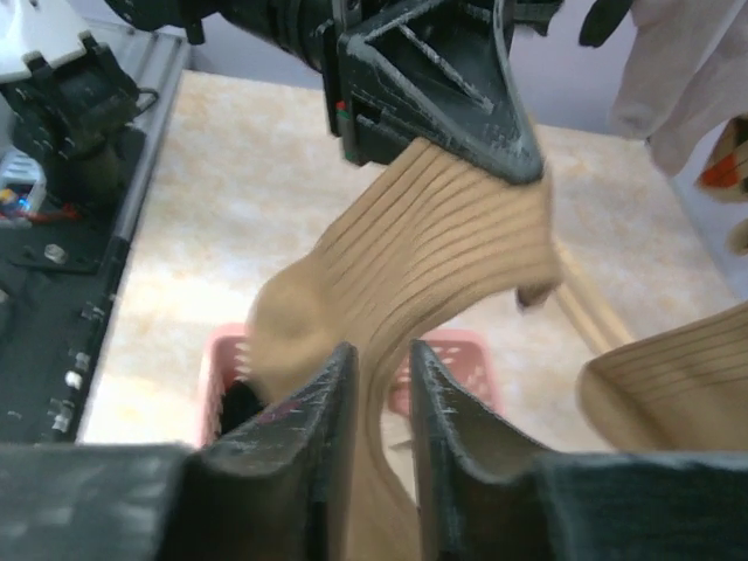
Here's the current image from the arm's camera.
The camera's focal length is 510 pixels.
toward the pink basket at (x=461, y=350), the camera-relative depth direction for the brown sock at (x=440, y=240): farther
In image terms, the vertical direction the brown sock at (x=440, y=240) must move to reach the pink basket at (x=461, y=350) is down.
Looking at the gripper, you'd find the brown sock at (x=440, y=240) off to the right in this shot.
